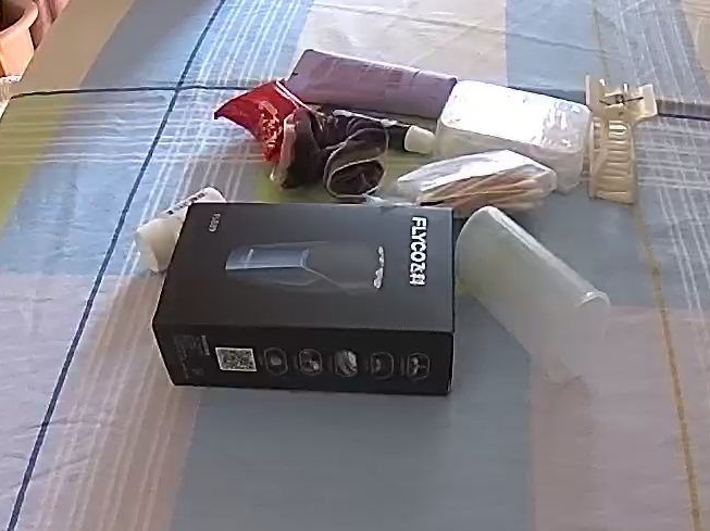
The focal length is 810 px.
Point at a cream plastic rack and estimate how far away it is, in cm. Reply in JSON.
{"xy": [617, 150], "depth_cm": 42.9}
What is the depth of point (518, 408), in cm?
36.0
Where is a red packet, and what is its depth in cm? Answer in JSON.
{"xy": [263, 114], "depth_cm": 45.2}
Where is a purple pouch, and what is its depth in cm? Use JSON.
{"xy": [366, 81], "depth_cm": 48.7}
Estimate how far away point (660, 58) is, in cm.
53.6
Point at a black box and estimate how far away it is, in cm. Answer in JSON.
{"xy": [310, 299], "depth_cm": 33.9}
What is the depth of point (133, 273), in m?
0.41
